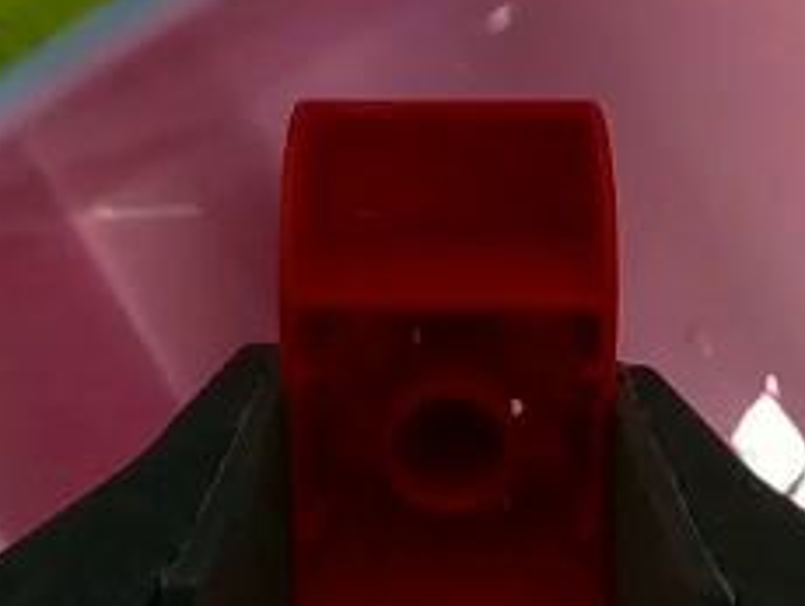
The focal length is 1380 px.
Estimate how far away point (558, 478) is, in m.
0.134
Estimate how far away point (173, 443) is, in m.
0.113
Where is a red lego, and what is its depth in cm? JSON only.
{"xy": [449, 225], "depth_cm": 13.8}
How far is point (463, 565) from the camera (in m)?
0.134
